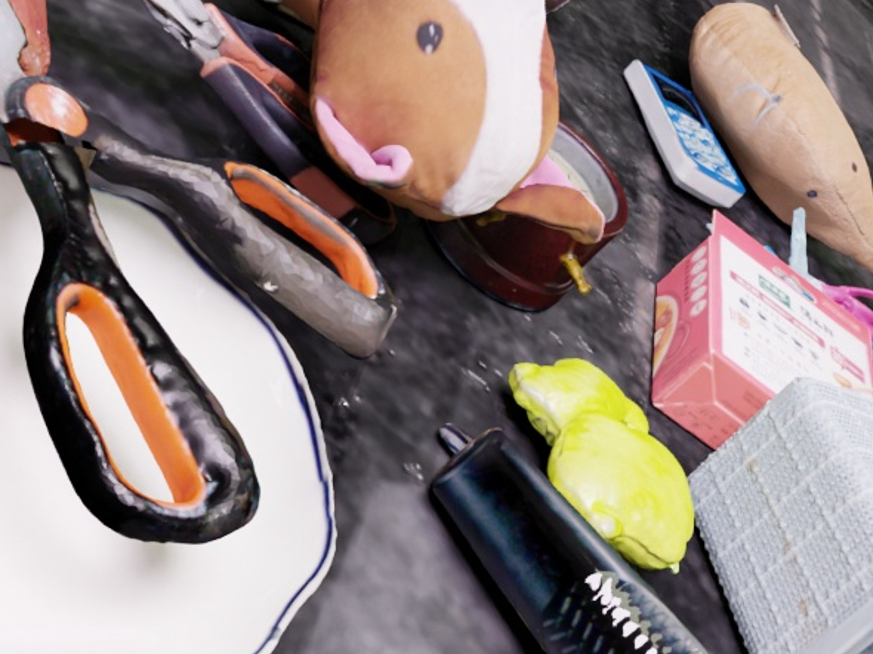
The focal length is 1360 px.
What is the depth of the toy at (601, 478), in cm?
52.0
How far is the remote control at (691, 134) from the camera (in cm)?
83.9
